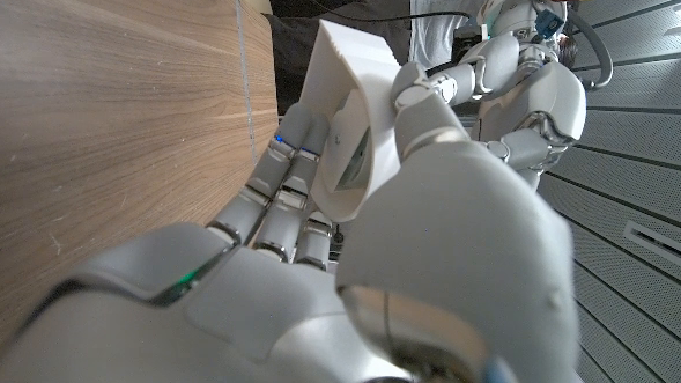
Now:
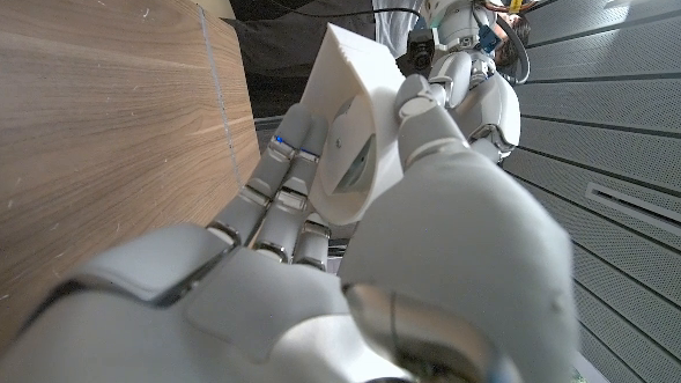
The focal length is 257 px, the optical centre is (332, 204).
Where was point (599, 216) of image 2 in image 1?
[637, 259]
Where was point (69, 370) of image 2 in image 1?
on the gripper
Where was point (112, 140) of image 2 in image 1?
[130, 111]
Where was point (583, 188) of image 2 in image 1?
[620, 225]
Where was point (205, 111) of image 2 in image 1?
[229, 97]
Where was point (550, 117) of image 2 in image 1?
[595, 147]
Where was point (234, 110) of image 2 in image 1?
[259, 101]
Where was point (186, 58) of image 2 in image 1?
[217, 42]
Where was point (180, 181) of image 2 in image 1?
[196, 162]
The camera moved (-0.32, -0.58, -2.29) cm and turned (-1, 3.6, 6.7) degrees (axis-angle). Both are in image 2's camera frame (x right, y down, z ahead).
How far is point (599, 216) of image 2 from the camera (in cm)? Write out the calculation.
Same point in image 1: (637, 259)
Lens distortion: small
Corrected for the turn = (637, 259) rotated by (1, -3.6, -6.7) degrees = (604, 218)
Shift in x = 604 - 599 = 5 px, too small to triangulate
Estimated depth ≈ 130.0 cm
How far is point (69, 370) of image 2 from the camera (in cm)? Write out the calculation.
Same point in image 1: it moves with the camera, so can't triangulate
Estimated depth ≈ 4.2 cm
